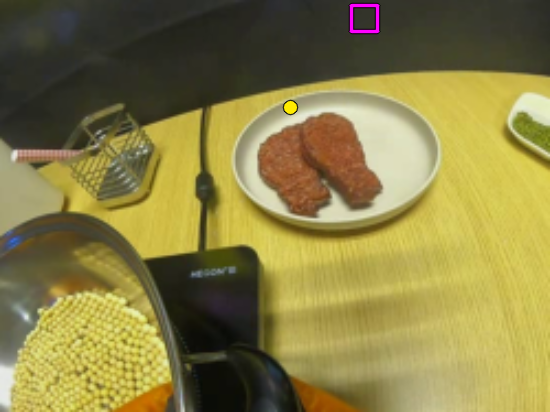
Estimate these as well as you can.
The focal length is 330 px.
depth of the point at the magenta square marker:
37.8cm
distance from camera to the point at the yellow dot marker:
37.4cm
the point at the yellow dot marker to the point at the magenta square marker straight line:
20.9cm
